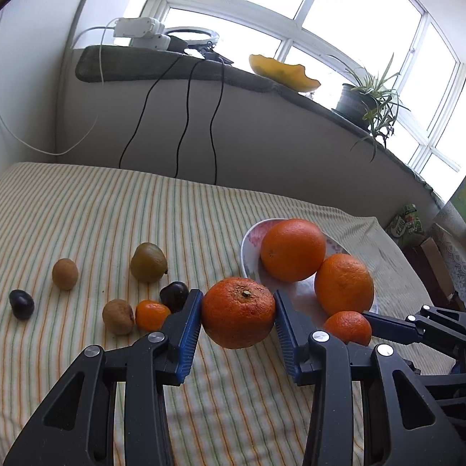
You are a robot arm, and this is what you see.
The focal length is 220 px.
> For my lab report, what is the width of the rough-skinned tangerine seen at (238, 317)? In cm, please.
Maybe 3.6 cm.
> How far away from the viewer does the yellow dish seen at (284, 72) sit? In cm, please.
Somewhere near 37.1 cm.
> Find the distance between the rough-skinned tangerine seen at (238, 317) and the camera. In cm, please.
9.4 cm.
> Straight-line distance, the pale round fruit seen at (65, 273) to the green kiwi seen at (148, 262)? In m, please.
About 0.075 m, straight-line.
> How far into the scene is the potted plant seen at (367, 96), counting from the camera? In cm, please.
Approximately 41.9 cm.
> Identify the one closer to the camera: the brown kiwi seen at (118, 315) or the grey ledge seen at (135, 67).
Going with the brown kiwi.
